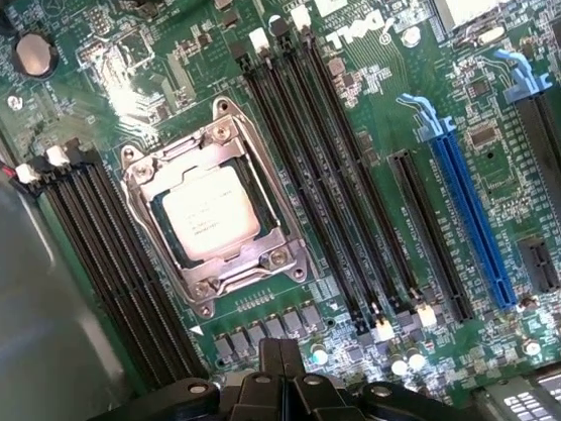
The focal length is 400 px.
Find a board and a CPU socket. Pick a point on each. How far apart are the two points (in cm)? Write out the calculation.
Board: at (139, 78), depth ~ 20.4 cm
CPU socket: at (206, 197), depth ~ 20.3 cm
Offset across the image ~ 7.1 cm
Depth offset = 20.4 - 20.3 = 0.1 cm
Total distance = sqrt(offset across the image**2 + depth offset**2) = sqrt(7.1**2 + 0.1**2) = 7.1 cm
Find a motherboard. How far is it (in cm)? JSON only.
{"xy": [336, 171], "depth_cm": 19.4}
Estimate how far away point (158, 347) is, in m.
0.230
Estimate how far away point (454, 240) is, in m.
0.198
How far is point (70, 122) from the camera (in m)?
0.214
